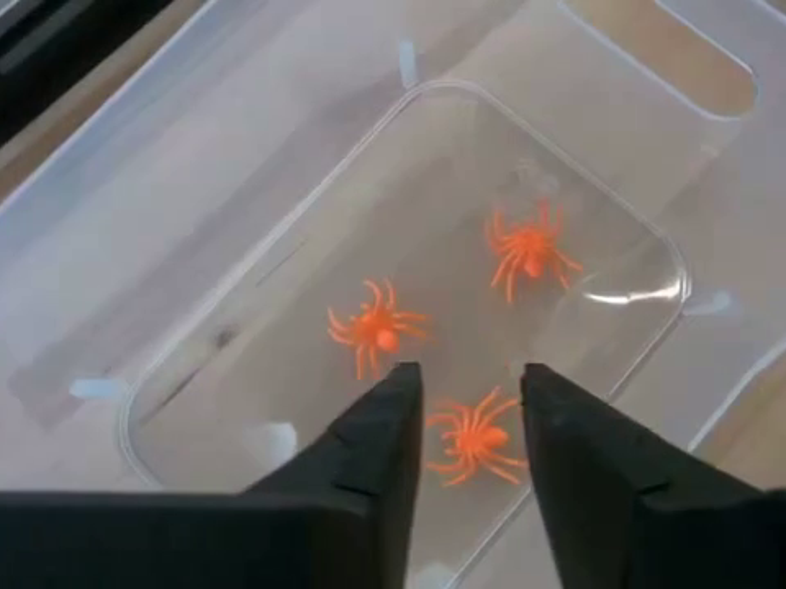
Facing the camera, which way do I nudge the thin orange spider at (369, 334) so it gets nearer the tiny orange trinket at (526, 246), my right or left?
Left.
Is a small rightward camera yaw a good way to centre the tiny orange trinket at (526, 246)?
Yes.
